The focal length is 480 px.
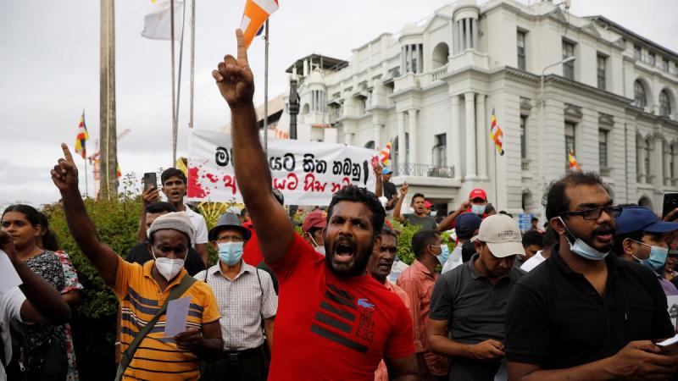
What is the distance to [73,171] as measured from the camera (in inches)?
114

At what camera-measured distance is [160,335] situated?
2994mm

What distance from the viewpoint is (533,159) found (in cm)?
2662

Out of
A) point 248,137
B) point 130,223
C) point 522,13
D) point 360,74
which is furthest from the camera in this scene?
point 360,74

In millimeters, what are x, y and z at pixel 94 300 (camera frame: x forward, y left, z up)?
(4941, 2500, -1122)

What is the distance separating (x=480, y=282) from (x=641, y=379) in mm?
1552

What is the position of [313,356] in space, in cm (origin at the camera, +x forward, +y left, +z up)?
(204, 11, -70)

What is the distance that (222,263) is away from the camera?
12.7 ft

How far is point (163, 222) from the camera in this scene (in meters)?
3.22

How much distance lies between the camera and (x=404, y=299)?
385cm

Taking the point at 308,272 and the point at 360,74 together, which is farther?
the point at 360,74

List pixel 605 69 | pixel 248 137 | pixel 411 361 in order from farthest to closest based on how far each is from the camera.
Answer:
pixel 605 69
pixel 411 361
pixel 248 137

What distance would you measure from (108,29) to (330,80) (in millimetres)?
32971

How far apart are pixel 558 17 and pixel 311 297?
1198 inches

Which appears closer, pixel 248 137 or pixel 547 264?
pixel 248 137

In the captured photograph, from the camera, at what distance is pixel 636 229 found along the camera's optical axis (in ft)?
11.4

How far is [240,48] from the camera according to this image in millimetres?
1939

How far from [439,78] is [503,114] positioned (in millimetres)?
4544

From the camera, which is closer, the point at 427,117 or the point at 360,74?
the point at 427,117

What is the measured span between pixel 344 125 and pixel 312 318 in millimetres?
35535

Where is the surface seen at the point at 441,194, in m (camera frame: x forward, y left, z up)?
(25.64, -5.46, -0.20)

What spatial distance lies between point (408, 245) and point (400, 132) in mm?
23078

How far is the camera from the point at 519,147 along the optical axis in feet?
84.4
